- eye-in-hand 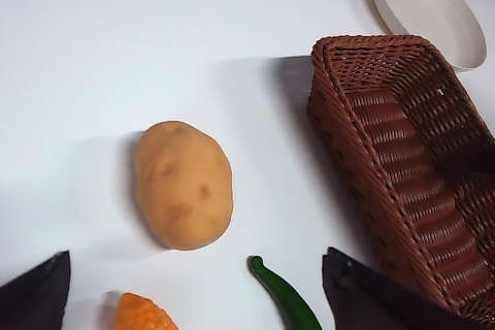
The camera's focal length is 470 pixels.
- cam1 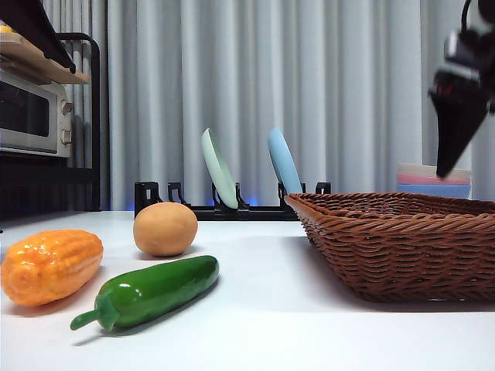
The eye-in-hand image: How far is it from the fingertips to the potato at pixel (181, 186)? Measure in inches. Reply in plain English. The straight-line distance between the gripper tips and the potato at pixel (181, 186) is 6.3 inches.
